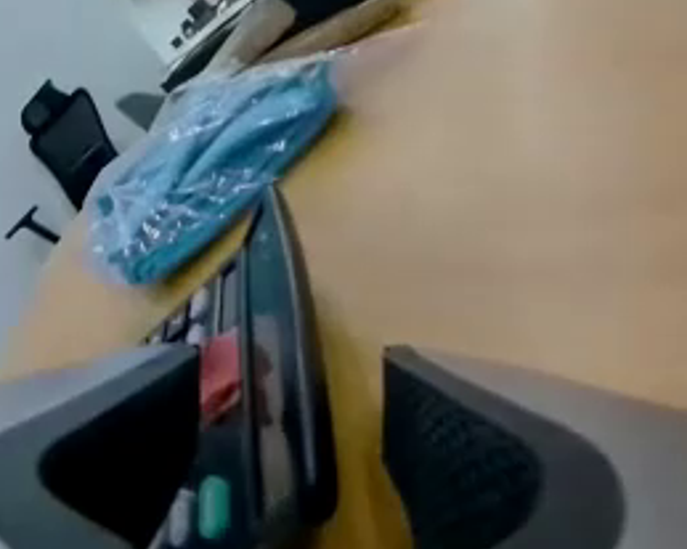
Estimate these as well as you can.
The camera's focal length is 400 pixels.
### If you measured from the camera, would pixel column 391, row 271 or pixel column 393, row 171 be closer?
Pixel column 391, row 271.

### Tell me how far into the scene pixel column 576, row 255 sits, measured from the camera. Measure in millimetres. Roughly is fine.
About 127 millimetres.

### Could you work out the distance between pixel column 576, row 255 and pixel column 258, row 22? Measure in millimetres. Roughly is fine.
About 359 millimetres.

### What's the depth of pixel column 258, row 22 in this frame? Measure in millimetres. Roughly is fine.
About 337 millimetres.

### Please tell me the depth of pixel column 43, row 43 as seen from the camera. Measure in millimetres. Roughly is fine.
About 1517 millimetres.

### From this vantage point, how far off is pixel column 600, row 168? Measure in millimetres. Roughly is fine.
About 136 millimetres.

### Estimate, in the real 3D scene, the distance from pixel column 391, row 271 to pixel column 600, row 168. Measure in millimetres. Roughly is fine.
About 90 millimetres.

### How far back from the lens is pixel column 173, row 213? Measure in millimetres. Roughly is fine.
About 251 millimetres.

